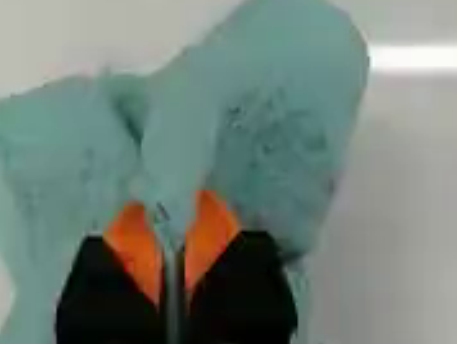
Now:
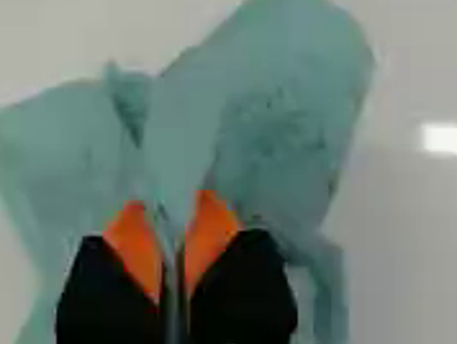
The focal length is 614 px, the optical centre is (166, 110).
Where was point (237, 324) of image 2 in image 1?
on the gripper
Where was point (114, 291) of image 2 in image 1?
on the gripper
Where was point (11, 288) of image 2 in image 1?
out of view
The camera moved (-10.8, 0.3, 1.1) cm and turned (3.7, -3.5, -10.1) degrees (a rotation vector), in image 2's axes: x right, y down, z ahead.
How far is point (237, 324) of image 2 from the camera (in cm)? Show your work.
Match in image 1: it moves with the camera, so can't triangulate
Estimated depth ≈ 11.5 cm
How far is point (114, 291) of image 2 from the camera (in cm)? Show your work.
Match in image 1: it moves with the camera, so can't triangulate
Estimated depth ≈ 12.2 cm
